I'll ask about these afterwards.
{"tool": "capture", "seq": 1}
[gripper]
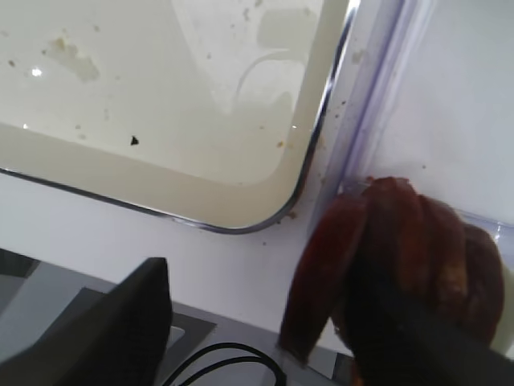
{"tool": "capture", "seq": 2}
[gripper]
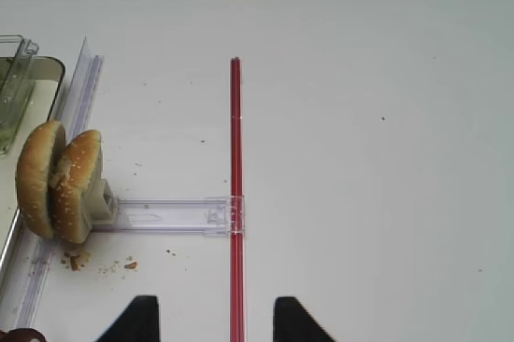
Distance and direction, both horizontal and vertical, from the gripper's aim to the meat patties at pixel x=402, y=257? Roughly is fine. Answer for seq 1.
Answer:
right: 0.04 m, then up: 0.02 m
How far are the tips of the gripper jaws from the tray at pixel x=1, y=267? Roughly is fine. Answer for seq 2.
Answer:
0.31 m
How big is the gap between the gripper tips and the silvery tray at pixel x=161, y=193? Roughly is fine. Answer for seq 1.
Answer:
0.07 m
